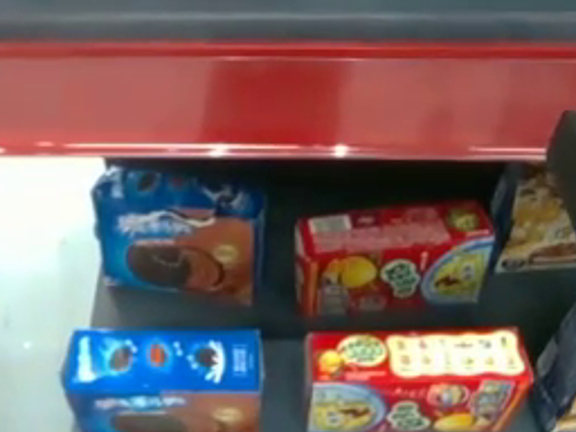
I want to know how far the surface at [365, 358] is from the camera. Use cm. ~48.9 cm
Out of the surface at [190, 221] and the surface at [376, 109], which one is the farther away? the surface at [190, 221]
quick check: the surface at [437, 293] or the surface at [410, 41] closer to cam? the surface at [410, 41]
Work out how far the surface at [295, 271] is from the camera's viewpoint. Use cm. ~59.7 cm
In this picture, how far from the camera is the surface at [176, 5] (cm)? ~23.4 cm
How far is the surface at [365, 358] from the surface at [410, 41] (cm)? ~29.4 cm
